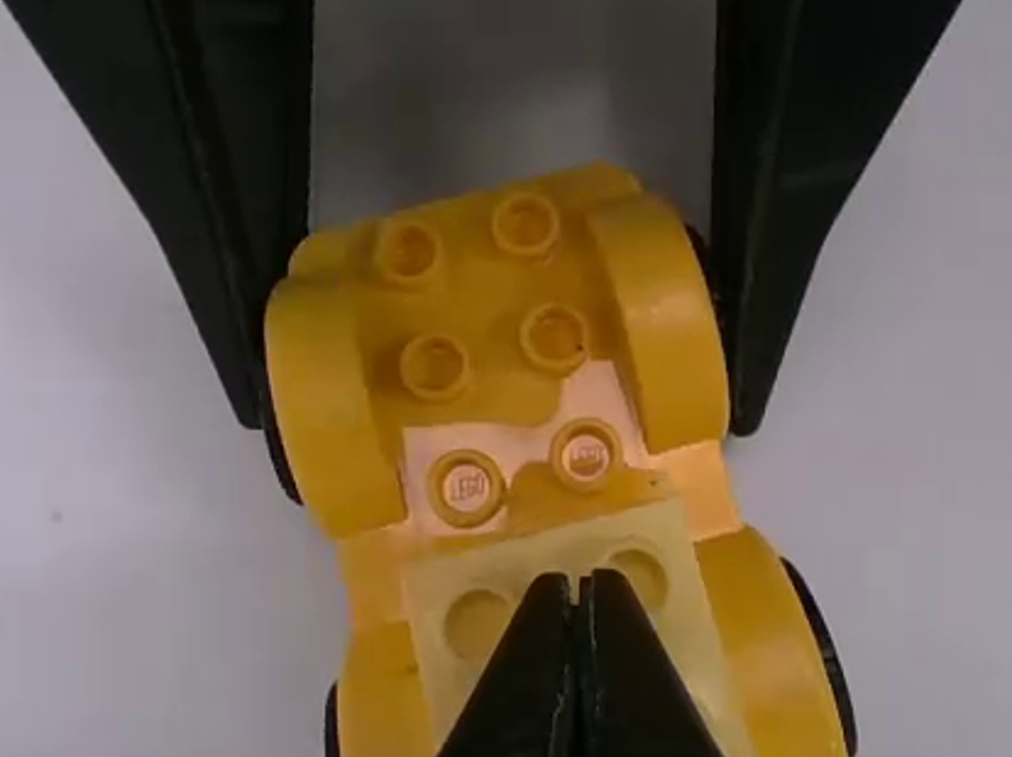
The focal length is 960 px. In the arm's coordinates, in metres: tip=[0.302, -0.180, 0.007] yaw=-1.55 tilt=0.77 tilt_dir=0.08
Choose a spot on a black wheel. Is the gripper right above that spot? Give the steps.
Black wheel: pixel (812, 614)
Where the gripper would land: (592, 615)
Error right in the picture ≈ 0.027 m
Error up in the picture ≈ 0.000 m
Picture right, in the arm's axes = (cos(yaw), sin(yaw)) = (cos(-1.55), sin(-1.55)) = (0.021, -1.000)
Picture up, in the arm's axes = (-sin(yaw), cos(yaw)) = (1.000, 0.021)
Move = error right × picture right + error up × picture up = 0.027 × (0.021, -1.000) + 0.000 × (1.000, 0.021) = (0.001, -0.027) m
Target = tip + move = (0.302, -0.180) + (0.001, -0.027) = (0.303, -0.207) m
Length of the move = √(0.001² + (-0.027)²) = 0.027 m
Lined up (within 0.02 m)? 0.027 ≥ 0.02, so no
